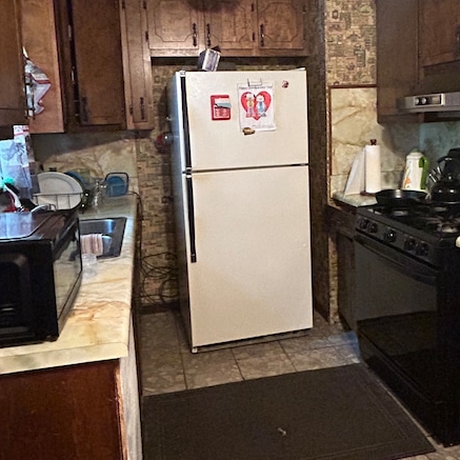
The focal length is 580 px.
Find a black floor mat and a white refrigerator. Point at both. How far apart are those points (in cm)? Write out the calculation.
Black floor mat: pixel (271, 432), depth: about 275.9 cm
White refrigerator: pixel (241, 203), depth: about 348.7 cm
Offset in the image plane: about 107.6 cm
Depth offset = 348.7 - 275.9 = 72.8 cm
Straight-line distance = sqrt(offset in the image plane^2 + depth offset^2) = sqrt(107.6^2 + 72.8^2) = 129.9 cm
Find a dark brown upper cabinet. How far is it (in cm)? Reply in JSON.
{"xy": [93, 40], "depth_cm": 343.4}
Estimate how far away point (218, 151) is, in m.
3.405
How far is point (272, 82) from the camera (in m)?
3.428
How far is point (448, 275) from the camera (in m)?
2.530
